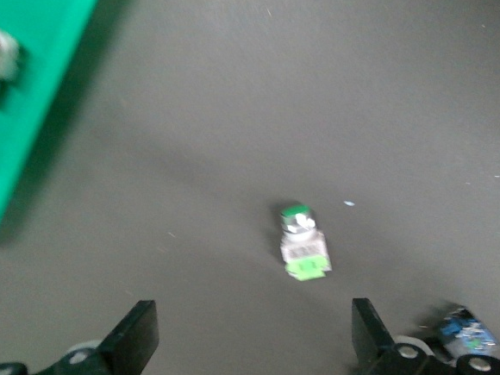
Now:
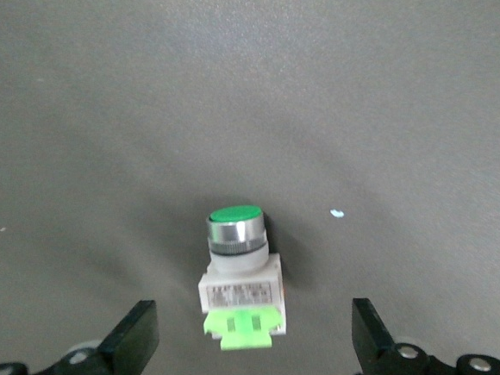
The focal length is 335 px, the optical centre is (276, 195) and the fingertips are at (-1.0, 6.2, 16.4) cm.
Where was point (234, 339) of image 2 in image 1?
[304, 274]
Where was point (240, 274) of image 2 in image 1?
[303, 241]
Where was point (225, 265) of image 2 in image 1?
[294, 238]
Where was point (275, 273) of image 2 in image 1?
[321, 239]
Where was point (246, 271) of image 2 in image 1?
[305, 240]
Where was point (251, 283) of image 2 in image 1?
[309, 245]
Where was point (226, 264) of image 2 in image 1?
[294, 237]
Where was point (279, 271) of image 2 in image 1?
[323, 238]
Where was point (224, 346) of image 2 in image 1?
[299, 278]
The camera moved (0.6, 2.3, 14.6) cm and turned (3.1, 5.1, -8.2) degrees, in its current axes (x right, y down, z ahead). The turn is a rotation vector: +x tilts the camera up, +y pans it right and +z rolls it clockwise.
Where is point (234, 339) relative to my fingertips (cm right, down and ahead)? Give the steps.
In image 1: (304, 274)
Lens distortion: small
Without the rotation = (304, 274) rotated by (-3.1, -5.1, 8.2) degrees = (261, 294)
Parallax in y = 294 - 339 = -45 px
Pixels from centre = 294 - 195 = 99 px
Depth = (focal length * move down - pixels from centre * move ahead) / parallax = (335 * 2.3 - 99 * 14.6) / (-45) = (770.5 - 1445.4) / (-45) = -674.9 / (-45) = 15.0 cm
Right of the camera = (x - centre x) * depth / focal length = (234 - 276) * 15.0 / 335 = -1.9 cm
Down from the camera = (y - centre y) * depth / focal length = (339 - 195) * 15.0 / 335 = 6.4 cm
Offset = (right, down, depth) - fingertips = (-1.9, 6.4, 15.0) - (-1.0, 6.2, 16.4) = (-0.9, 0.2, -1.4) cm
Between the fingers? yes
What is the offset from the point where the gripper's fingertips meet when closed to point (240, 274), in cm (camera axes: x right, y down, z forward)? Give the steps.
In image 1: (303, 241)
Lens distortion: small
Without the rotation = (303, 241) rotated by (-3.1, -5.1, 8.2) degrees = (265, 261)
Parallax in x = 265 - 240 = 25 px
Pixels from centre = 265 - 276 = -11 px
Depth = (focal length * move right - pixels from centre * move ahead) / parallax = (335 * 0.6 - (-11) * 14.6) / 25 = (201 - (-160.6)) / 25 = 361.6 / 25 = 14.5 cm
Right of the camera = (x - centre x) * depth / focal length = (240 - 276) * 14.5 / 335 = -1.6 cm
Down from the camera = (y - centre y) * depth / focal length = (274 - 195) * 14.5 / 335 = 3.4 cm
Offset = (right, down, depth) - fingertips = (-1.6, 3.4, 14.5) - (-1.0, 6.2, 16.4) = (-0.6, -2.8, -1.9) cm
Between the fingers? no
